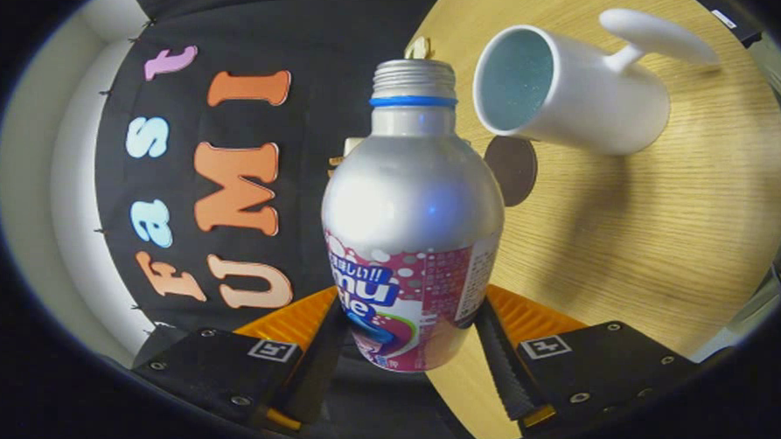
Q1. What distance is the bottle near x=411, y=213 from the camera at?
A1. The depth is 8.4 centimeters.

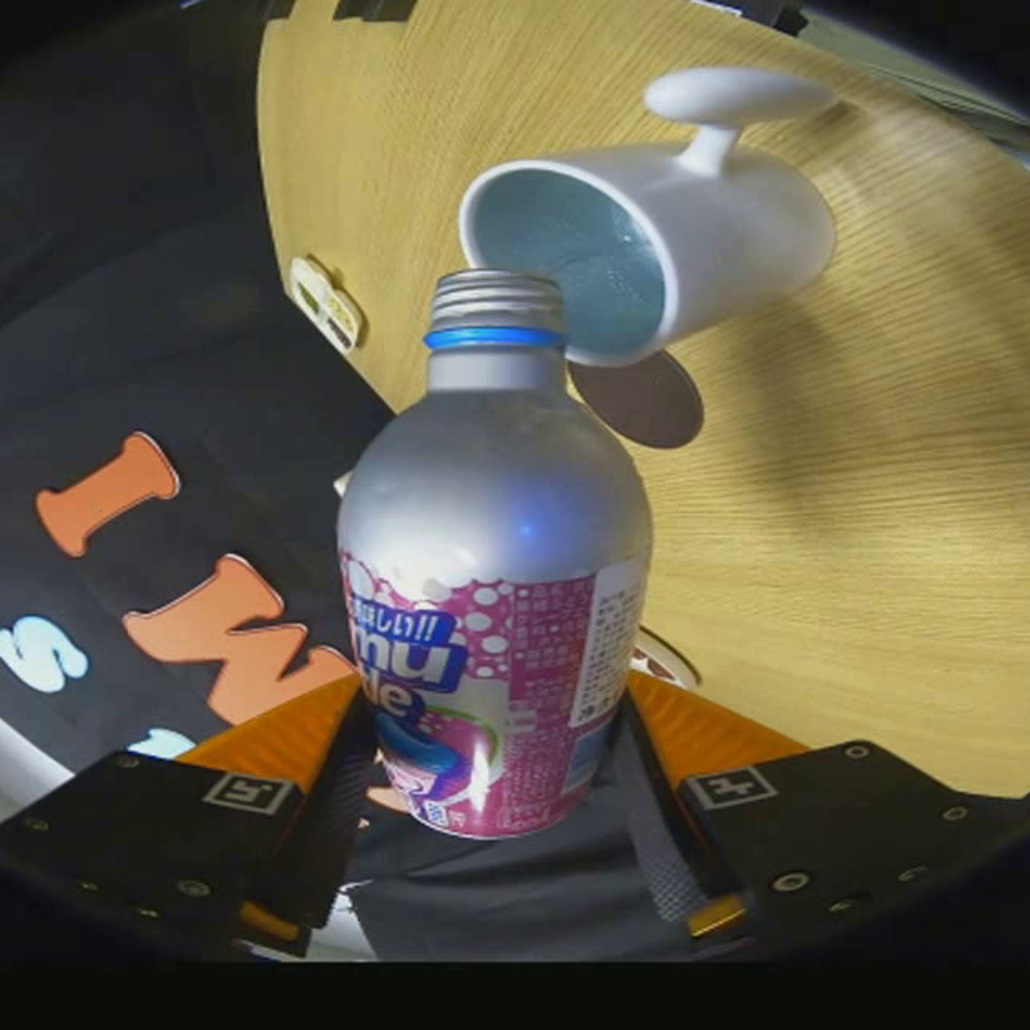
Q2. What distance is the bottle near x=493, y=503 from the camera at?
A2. The depth is 8.8 centimeters.

